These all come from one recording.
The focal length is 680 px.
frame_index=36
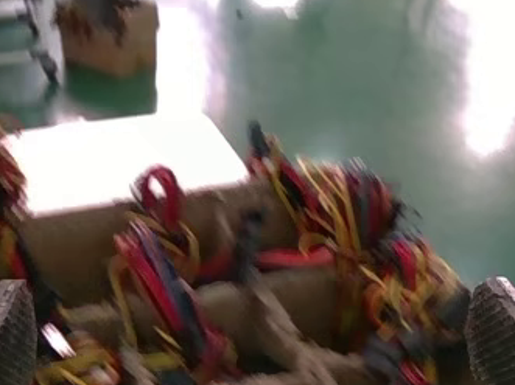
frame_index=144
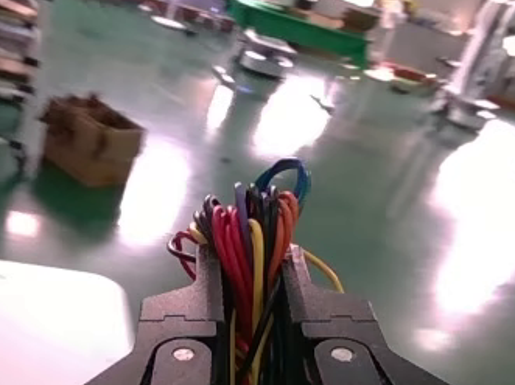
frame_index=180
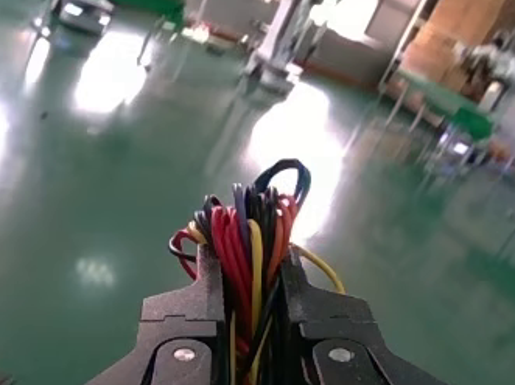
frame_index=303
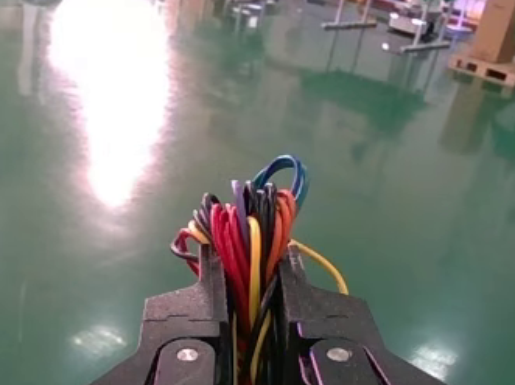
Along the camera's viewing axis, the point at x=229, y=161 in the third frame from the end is 4.01 metres out.
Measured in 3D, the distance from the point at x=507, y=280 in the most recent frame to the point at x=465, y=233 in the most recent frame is 0.41 metres.
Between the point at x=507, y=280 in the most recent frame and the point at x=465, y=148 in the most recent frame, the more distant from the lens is the point at x=465, y=148 in the most recent frame.
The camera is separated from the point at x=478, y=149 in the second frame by 6.31 metres.
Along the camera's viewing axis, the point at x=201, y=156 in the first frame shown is 1.08 metres out.
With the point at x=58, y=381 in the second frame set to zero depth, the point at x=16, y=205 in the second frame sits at 1.88 metres.
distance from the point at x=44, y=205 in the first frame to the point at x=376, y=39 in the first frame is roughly 3.13 metres
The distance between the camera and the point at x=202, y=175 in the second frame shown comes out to 3.68 metres.
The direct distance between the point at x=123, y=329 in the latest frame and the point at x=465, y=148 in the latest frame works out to 3.15 metres.
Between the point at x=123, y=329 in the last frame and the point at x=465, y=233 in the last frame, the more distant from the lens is the point at x=465, y=233 in the last frame.
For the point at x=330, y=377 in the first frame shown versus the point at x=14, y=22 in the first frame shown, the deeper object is the point at x=14, y=22 in the first frame shown.
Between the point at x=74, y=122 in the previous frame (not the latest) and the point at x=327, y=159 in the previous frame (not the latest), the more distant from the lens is the point at x=327, y=159 in the previous frame (not the latest).
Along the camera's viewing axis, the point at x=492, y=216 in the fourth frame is 3.65 metres out.
